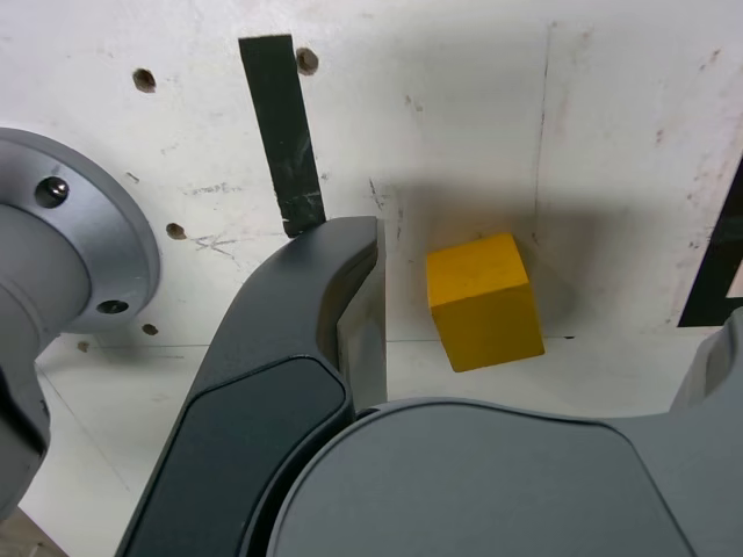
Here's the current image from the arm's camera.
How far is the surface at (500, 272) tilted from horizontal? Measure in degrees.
87

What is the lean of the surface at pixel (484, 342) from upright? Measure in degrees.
89

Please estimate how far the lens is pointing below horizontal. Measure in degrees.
55

